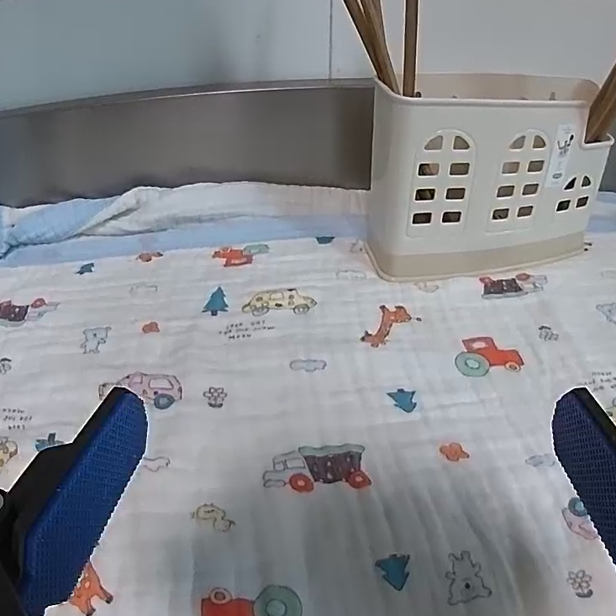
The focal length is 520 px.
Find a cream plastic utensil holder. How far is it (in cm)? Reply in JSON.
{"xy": [485, 180], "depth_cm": 35.3}
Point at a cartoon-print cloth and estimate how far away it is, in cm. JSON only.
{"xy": [350, 566], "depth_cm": 20.1}
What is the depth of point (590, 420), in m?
0.094
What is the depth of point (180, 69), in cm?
42.5
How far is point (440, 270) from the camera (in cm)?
39.0
